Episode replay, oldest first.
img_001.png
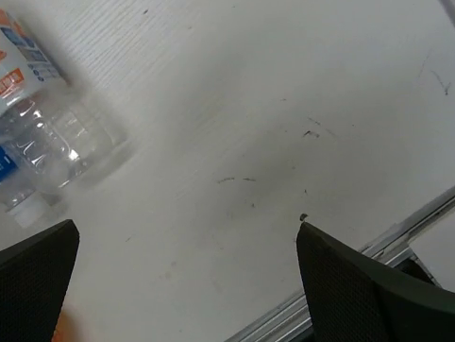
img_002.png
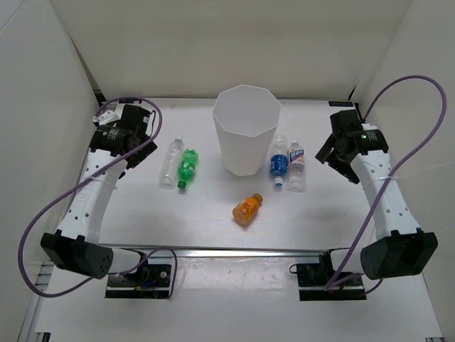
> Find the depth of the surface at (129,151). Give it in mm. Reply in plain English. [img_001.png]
Estimated at 337 millimeters.
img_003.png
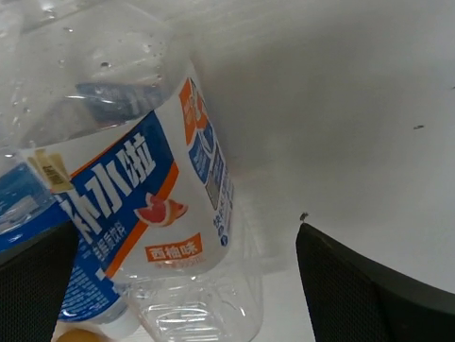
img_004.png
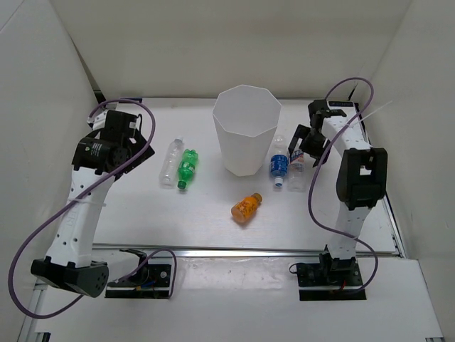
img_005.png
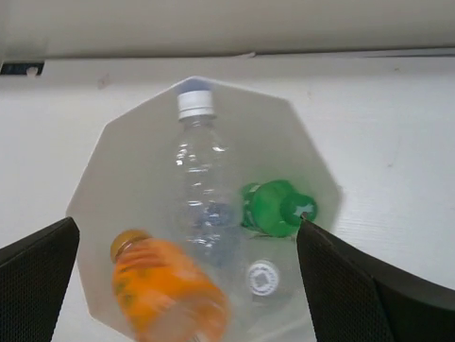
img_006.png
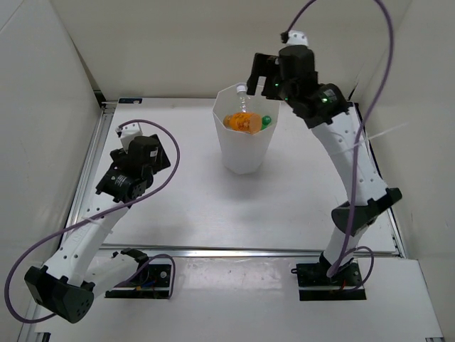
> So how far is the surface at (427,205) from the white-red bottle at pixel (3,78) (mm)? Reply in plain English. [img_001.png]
approx 383 millimeters
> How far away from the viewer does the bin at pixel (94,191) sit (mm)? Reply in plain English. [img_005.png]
313 millimeters.
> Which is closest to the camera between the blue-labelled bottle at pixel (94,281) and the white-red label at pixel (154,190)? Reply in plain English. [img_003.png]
The white-red label, I think.
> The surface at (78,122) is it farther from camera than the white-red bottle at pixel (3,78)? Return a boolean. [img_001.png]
True
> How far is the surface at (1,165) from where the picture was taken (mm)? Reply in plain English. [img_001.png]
It's roughly 278 millimeters from the lens.
